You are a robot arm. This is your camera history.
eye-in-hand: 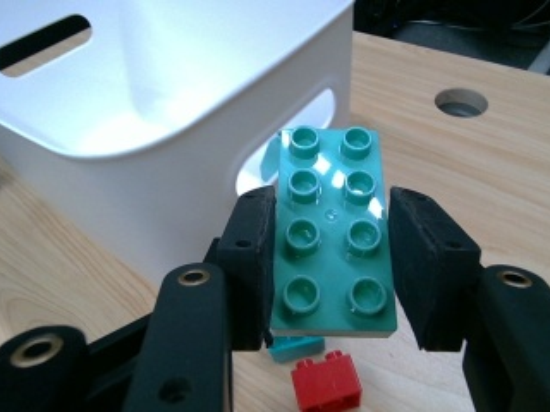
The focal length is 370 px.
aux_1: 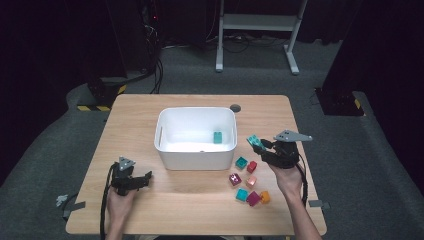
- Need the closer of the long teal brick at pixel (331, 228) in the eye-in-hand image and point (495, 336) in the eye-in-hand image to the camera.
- point (495, 336) in the eye-in-hand image
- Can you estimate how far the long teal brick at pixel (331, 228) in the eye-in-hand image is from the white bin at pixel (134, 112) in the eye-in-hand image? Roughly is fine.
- 34 cm
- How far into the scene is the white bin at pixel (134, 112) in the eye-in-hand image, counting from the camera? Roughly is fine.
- 40 cm
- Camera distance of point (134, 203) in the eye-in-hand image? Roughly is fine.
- 15 cm
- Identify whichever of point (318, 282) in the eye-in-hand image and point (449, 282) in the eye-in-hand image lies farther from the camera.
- point (318, 282) in the eye-in-hand image
